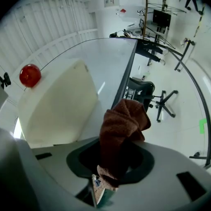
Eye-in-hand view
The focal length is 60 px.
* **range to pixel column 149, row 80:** 80.4 inches.
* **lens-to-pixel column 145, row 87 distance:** 32.4 inches.
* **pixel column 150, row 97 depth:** 27.3 inches.
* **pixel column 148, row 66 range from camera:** 90.9 inches.
